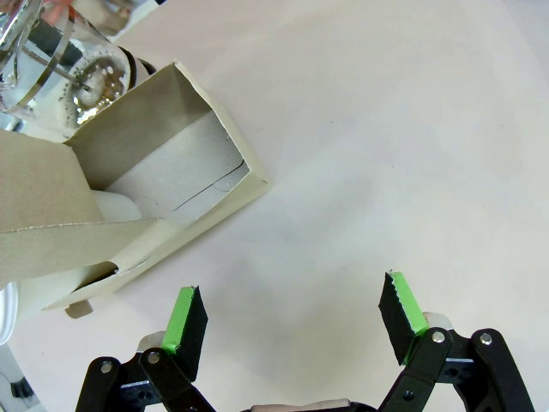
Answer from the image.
[request] distance from the point at (468, 332) to the carrier seen at (164, 172)?
Options: 299 millimeters | 454 millimeters
[reply] 299 millimeters
[request] Find the distance between the carrier seen at (164, 172) and the camera.
Options: 127 millimeters | 260 millimeters
[reply] 260 millimeters
[request] Report the depth value at the point at (38, 354).
Options: 1832 millimeters | 520 millimeters | 277 millimeters | 976 millimeters
[reply] 277 millimeters
[request] How far away does the point at (468, 332) sit from the point where this was shot?
Options: 148 millimeters | 215 millimeters
[reply] 215 millimeters
[request] How far would I have to move to get from the point at (347, 357) to the point at (426, 274) in a straight line?
Options: 50 millimeters | 92 millimeters
[reply] 92 millimeters
[request] What depth does the camera see the point at (196, 209) at?
Options: 254 millimeters | 593 millimeters | 388 millimeters | 906 millimeters
[reply] 254 millimeters
[request] Is the point at (347, 357) less than 510 millimeters out from the lens?
Options: Yes | No
[reply] Yes
